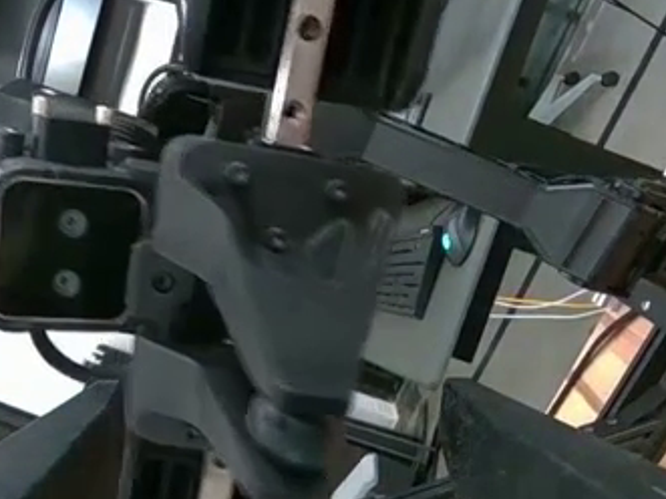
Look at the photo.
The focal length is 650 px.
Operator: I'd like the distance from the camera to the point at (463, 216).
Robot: It's roughly 105.7 cm from the lens.
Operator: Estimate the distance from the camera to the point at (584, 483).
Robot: Approximately 7.1 cm.
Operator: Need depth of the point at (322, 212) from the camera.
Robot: Maybe 14.3 cm.
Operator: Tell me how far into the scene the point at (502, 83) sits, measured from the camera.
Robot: Around 103.9 cm.
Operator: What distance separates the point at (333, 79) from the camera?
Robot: It's about 17.0 cm away.
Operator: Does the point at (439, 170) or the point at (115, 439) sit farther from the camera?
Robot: It would be the point at (439, 170).
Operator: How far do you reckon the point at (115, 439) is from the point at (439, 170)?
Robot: Around 49.4 cm.
